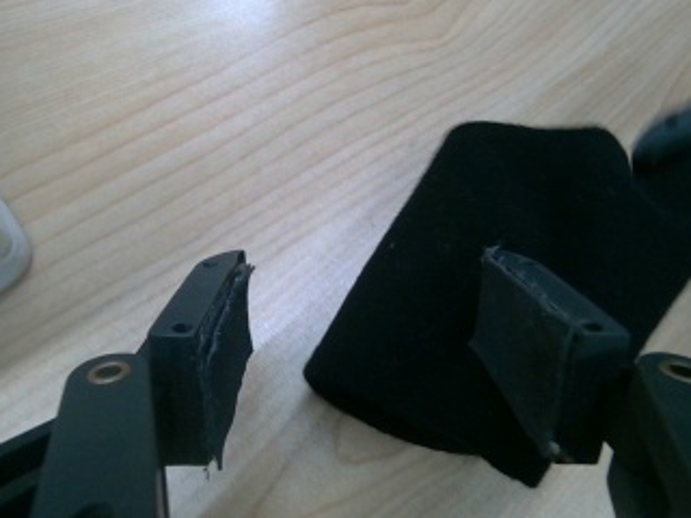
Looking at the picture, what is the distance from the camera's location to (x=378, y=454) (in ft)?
0.406

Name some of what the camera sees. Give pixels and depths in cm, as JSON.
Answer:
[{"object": "cloth", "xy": [435, 273], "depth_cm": 11.8}]

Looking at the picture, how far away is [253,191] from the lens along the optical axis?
155 millimetres

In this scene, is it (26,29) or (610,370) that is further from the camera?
(26,29)

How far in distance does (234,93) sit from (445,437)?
5.38 inches

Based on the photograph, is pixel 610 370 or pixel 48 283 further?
pixel 48 283

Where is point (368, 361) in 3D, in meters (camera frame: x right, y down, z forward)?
(0.005, 0.025, 0.116)

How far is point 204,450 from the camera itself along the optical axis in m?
0.072

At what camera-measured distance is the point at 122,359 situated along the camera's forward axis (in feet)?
0.217

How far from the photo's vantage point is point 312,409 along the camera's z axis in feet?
0.414

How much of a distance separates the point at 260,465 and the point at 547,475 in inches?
2.98

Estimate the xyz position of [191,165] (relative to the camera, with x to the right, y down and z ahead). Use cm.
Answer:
(-5.3, -3.2, 15.6)

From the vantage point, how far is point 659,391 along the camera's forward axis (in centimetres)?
6.3

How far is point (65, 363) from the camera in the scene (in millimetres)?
122

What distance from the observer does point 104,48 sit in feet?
0.572

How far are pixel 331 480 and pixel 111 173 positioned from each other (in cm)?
11.7

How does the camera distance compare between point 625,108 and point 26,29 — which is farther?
point 625,108

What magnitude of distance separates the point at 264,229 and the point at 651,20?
0.210m
